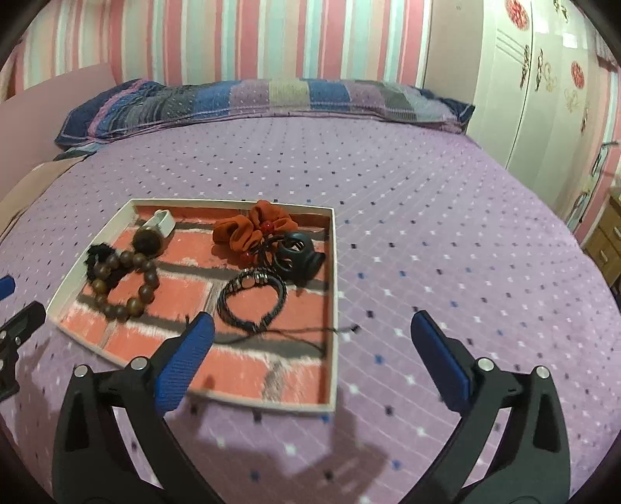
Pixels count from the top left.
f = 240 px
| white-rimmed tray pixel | (333,295) |
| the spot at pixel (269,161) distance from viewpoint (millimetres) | 489 |
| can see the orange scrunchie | Yes. |
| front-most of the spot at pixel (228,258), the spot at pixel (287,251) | spot at pixel (287,251) |
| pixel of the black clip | (297,254) |
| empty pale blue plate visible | No. |
